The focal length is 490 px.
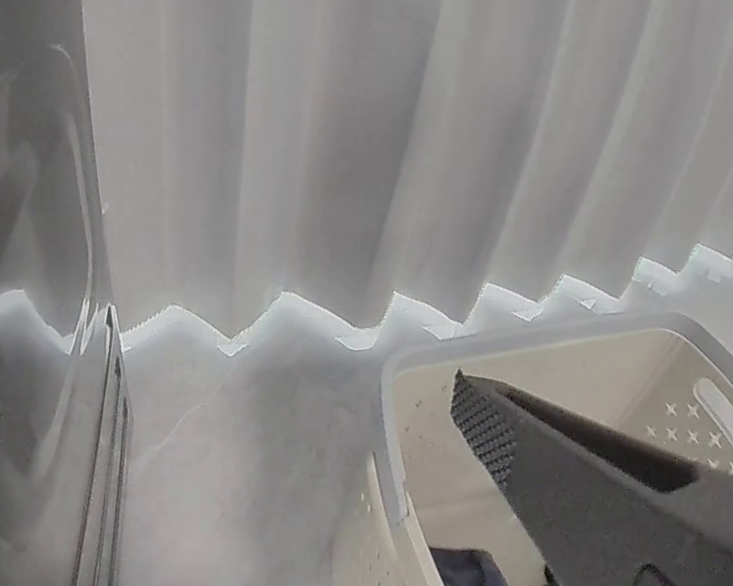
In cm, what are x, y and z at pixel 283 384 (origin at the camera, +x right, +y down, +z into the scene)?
(-12.4, 14.6, 78.6)

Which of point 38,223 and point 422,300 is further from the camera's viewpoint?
point 422,300

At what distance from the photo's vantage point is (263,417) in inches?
28.96

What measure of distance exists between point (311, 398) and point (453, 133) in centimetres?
45.2

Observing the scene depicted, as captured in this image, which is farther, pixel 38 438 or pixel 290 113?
pixel 290 113

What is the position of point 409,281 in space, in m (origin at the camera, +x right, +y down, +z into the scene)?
(0.078, -0.019, 0.922)

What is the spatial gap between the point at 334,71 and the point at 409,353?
0.402 metres

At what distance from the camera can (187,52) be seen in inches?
20.46

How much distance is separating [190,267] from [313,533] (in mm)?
422

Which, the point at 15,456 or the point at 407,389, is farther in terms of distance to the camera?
the point at 407,389

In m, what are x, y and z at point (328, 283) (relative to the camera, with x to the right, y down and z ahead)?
(-0.063, -0.015, 0.854)

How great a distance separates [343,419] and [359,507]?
0.953 ft

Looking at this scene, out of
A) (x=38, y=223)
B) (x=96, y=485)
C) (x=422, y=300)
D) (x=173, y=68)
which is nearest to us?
(x=38, y=223)

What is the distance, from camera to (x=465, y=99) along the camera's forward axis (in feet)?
2.245

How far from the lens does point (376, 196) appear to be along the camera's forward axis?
713 millimetres

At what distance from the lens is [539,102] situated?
656 mm

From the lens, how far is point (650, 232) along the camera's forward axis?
96.2cm

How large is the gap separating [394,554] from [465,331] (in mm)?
632

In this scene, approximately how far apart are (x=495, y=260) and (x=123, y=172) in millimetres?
595

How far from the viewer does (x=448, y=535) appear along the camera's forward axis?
0.652 meters

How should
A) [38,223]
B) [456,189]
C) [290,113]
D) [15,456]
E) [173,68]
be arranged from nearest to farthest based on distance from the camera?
[15,456], [38,223], [173,68], [290,113], [456,189]

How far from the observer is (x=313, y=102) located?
0.650 meters

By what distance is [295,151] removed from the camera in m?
0.673
